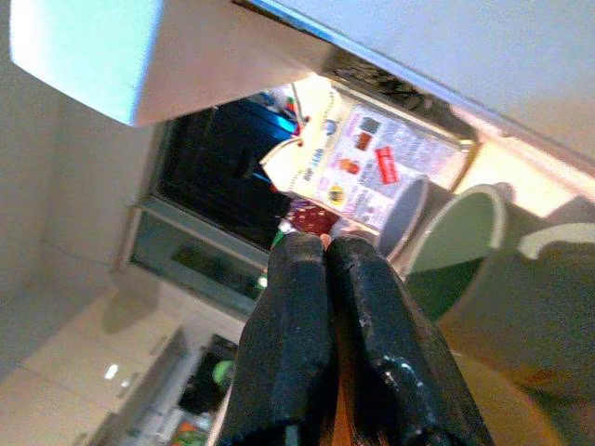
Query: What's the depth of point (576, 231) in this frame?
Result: Approximately 0.130 m.
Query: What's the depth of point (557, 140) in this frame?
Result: Approximately 0.083 m.
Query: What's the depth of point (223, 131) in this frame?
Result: Approximately 0.695 m.
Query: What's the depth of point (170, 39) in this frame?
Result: Approximately 0.095 m.
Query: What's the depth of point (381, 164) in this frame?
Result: Approximately 0.421 m.
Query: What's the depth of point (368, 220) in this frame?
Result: Approximately 0.447 m.
